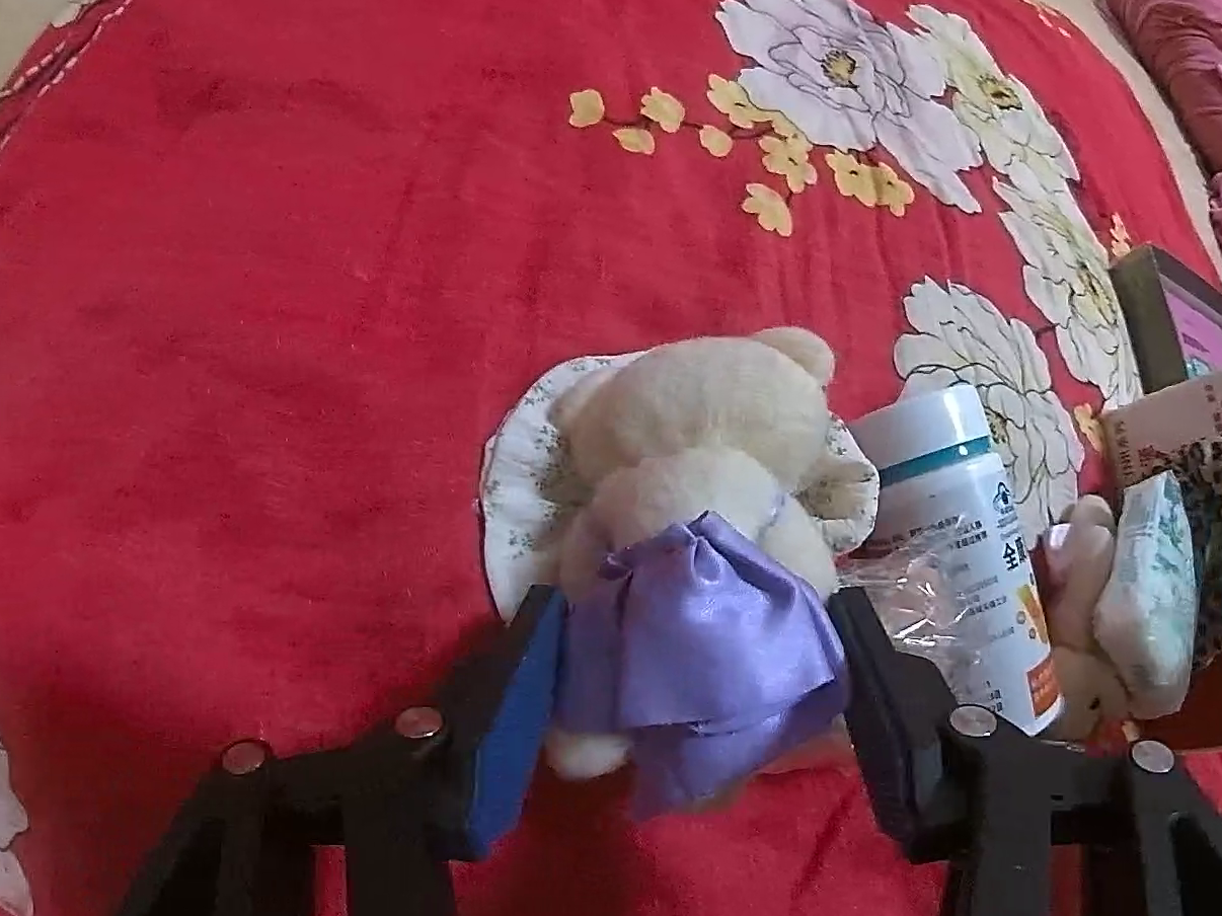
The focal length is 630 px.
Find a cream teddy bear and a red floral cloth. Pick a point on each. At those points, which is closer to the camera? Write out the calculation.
Cream teddy bear: pixel (694, 428), depth ~ 11.9 cm
Red floral cloth: pixel (412, 117), depth ~ 16.4 cm
Depths: 11.9 < 16.4
Answer: cream teddy bear
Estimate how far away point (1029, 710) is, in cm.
15.2
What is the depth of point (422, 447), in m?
0.14
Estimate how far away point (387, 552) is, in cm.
12.7
